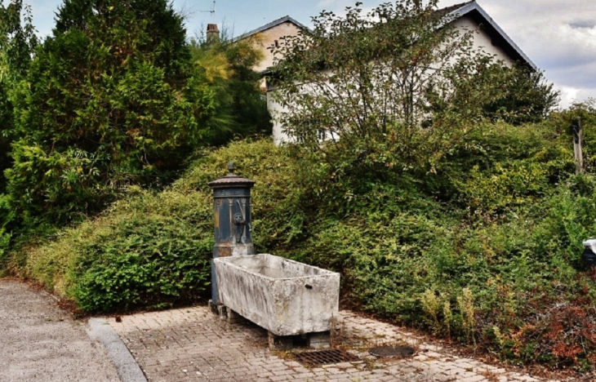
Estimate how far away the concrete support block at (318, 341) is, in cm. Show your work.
Edge pixels: (306, 339), (330, 339)
Physical size: about 26.1 cm
Size in the image = 330 - 306 = 24 px
Focal length: about 600 px
Depth = focal length * physical size / size in the image = 600 * 26.1 / 24 = 652.5 cm
